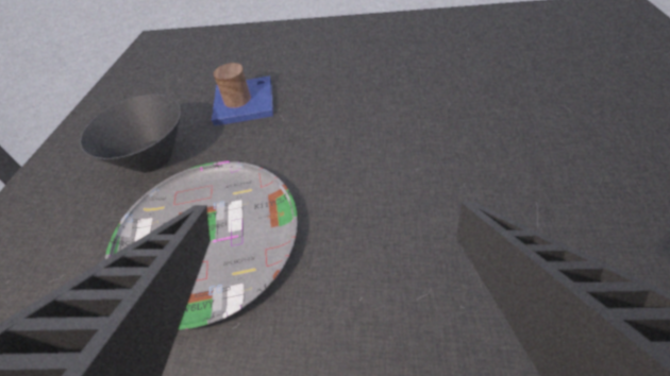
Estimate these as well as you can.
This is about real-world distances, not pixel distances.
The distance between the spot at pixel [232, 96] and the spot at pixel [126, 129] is 0.11 m.
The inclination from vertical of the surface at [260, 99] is 90 deg.
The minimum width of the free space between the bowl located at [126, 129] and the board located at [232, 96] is 0.04 m.
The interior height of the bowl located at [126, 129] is 0.04 m.
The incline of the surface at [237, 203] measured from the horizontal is 0 deg.
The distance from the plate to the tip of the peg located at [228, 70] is 0.04 m.
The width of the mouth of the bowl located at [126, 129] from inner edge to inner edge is 0.09 m.
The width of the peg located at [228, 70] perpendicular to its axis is 0.03 m.
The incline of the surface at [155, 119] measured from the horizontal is 60 deg.
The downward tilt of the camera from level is 50 deg.
